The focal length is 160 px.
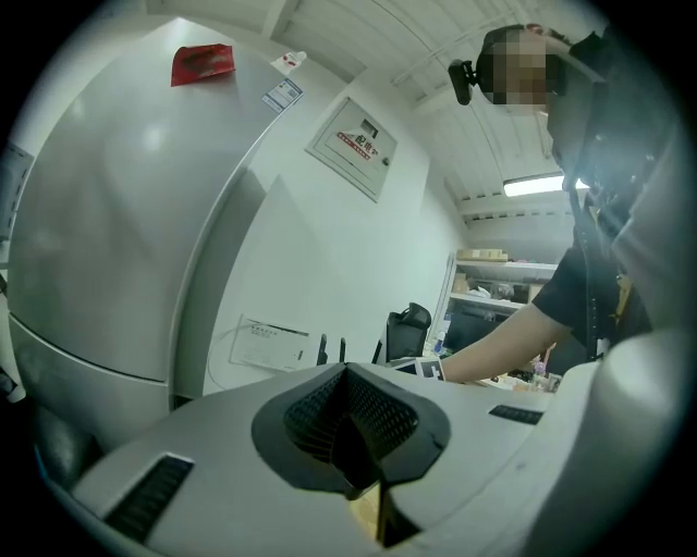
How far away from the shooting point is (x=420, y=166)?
43.71 inches

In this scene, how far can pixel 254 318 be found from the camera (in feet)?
1.980

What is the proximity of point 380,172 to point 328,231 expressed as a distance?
0.524 metres

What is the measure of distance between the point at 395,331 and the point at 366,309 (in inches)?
12.48

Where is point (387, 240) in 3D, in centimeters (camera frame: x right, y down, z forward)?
(23.6, -22.7, 95.5)

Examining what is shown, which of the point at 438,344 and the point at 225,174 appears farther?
the point at 438,344

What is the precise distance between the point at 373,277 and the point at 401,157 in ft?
2.912

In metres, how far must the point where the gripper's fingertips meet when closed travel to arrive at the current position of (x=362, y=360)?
0.949

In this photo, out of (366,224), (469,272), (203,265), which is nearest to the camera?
(203,265)

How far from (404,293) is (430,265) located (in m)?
0.527

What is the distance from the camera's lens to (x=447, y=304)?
5.800 feet

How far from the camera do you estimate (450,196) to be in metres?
1.901

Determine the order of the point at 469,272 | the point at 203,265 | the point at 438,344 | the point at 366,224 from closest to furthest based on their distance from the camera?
the point at 203,265
the point at 366,224
the point at 438,344
the point at 469,272

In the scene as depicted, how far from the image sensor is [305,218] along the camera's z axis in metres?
0.681

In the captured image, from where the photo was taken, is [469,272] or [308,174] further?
[469,272]

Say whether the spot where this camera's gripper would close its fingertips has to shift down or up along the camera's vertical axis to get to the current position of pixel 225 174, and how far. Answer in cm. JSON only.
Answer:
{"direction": "up", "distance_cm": 27.1}

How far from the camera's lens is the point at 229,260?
1.797 ft

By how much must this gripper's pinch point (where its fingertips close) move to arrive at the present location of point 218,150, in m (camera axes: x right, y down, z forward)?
(-0.276, -0.320, 0.125)

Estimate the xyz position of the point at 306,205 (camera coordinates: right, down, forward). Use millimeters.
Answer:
(-181, -326, 677)

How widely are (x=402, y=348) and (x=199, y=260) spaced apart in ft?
4.096

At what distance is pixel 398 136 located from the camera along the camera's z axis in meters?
0.947

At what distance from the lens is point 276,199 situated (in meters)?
0.605

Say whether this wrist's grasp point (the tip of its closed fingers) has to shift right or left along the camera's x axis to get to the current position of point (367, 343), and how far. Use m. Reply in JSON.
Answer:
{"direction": "right", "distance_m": 0.112}

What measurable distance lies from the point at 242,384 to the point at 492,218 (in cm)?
345.3

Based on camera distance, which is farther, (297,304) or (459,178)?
(459,178)

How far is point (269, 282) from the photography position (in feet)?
2.059

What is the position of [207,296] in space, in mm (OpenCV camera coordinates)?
(-531, 67, 512)
